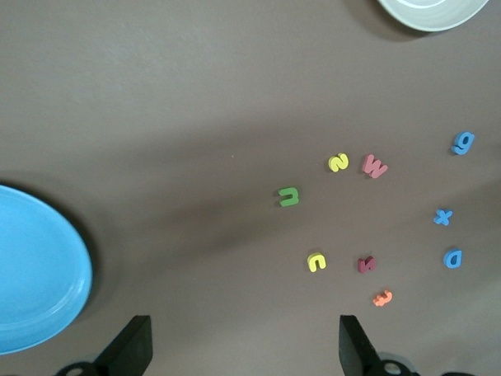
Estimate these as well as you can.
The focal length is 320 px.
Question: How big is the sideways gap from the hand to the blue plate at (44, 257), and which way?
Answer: 233 millimetres left

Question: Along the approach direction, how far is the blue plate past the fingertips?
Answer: 182 millimetres

